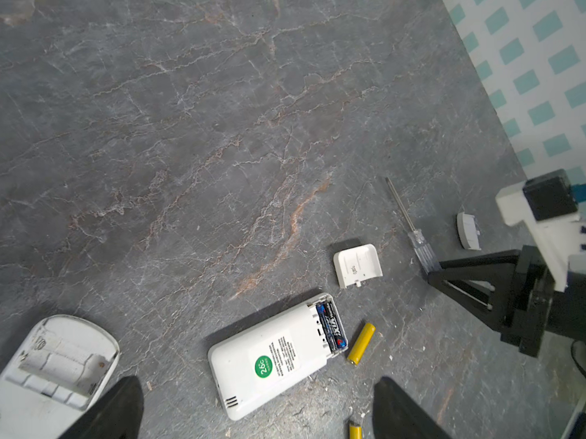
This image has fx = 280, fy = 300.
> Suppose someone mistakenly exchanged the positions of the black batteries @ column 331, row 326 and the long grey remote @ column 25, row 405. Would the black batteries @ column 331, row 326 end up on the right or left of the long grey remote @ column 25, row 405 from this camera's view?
left
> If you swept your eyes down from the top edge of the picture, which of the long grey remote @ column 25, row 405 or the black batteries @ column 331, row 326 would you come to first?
the black batteries
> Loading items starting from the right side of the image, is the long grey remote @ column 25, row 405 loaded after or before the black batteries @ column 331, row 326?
after
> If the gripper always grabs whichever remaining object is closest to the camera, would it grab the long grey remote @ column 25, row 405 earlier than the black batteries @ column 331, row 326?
yes
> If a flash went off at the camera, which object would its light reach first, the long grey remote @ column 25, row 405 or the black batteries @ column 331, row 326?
the long grey remote
